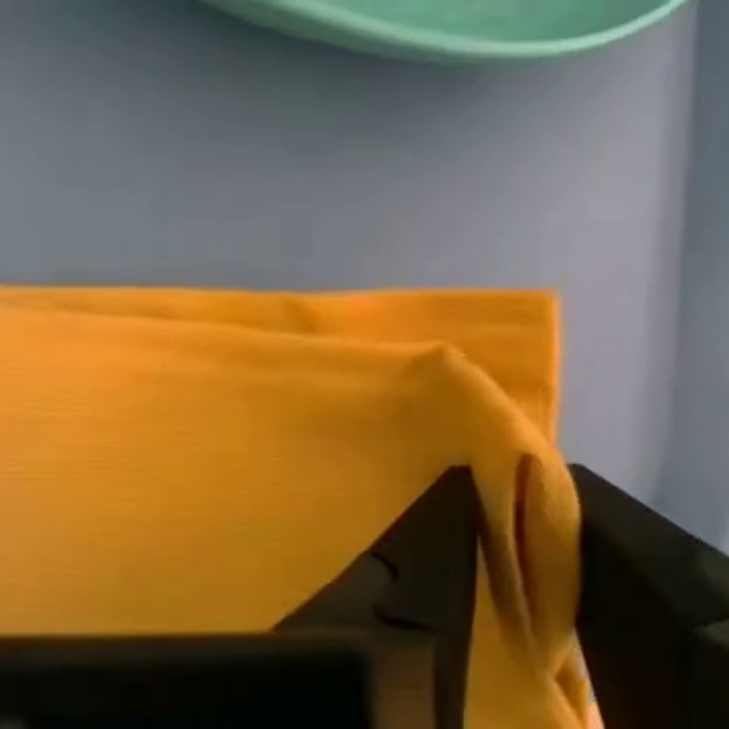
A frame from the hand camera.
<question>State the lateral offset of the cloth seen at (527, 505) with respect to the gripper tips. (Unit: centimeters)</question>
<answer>Right 0.1 cm</answer>
